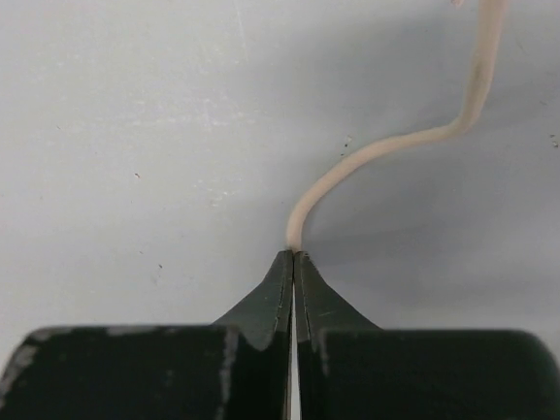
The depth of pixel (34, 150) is 144 millimeters.
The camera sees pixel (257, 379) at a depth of 49 millimeters.
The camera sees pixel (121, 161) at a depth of 143 millimeters.
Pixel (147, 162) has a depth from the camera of 142 millimeters.
